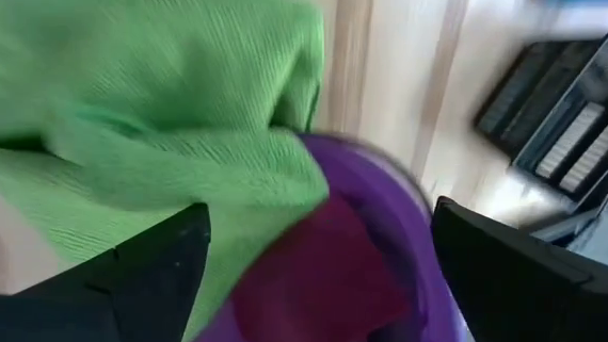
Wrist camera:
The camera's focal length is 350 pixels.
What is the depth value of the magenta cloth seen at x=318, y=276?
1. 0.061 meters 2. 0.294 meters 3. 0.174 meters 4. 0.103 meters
3
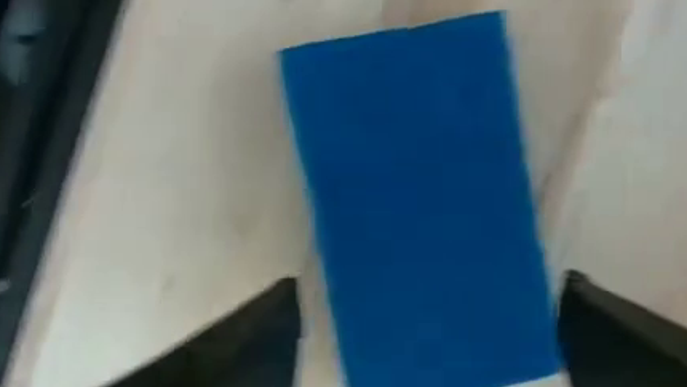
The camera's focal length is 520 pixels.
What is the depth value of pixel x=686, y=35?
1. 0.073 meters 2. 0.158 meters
2
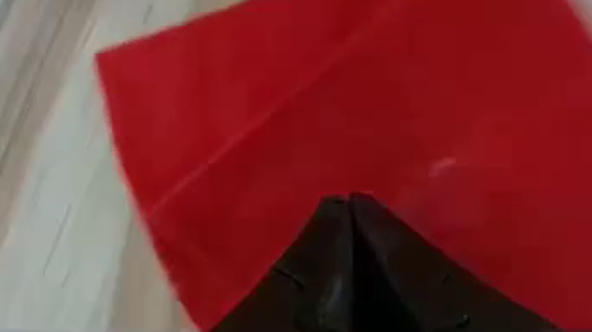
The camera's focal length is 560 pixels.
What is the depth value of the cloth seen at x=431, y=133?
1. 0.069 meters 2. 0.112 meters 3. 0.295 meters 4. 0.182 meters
2
